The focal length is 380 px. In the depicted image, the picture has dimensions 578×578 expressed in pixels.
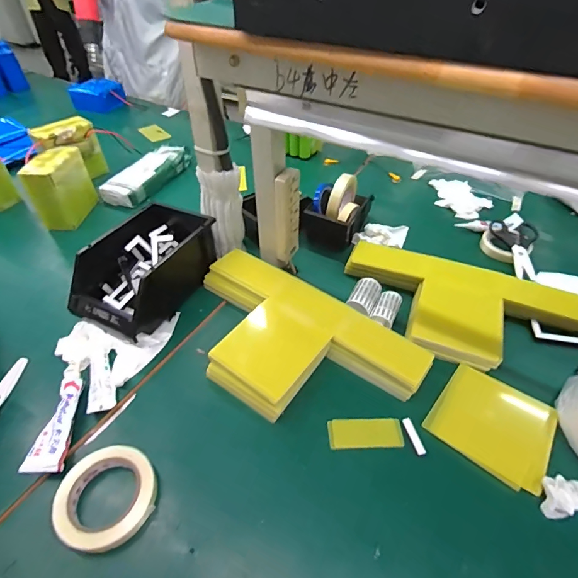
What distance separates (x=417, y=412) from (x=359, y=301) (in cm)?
20.2

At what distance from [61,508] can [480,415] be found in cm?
56.2

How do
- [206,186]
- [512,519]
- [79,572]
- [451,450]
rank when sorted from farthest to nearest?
[206,186] > [451,450] > [512,519] > [79,572]

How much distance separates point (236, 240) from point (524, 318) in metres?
0.557

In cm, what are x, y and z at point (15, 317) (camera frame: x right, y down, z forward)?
(-49.2, 5.1, 67.5)

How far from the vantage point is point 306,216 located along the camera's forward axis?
809mm

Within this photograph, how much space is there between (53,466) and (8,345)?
269 millimetres

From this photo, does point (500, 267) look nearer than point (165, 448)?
No

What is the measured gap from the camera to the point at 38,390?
0.570 m

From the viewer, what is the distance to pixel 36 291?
28.28 inches

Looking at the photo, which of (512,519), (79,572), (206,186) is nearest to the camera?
(79,572)

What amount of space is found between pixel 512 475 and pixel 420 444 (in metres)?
0.116

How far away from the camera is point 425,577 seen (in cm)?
41.9

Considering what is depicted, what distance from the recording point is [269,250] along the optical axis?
2.370 feet

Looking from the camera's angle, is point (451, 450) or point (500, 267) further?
point (500, 267)

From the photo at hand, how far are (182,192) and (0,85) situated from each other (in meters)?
1.130

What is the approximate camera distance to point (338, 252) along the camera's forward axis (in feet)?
2.661

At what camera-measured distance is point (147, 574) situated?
0.413 m

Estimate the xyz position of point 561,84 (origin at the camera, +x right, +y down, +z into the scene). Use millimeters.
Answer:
(188, -141, 259)

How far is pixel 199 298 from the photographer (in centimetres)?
72.1

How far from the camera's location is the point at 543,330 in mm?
650

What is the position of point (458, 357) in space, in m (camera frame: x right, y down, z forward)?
(0.278, 0.113, 0.618)
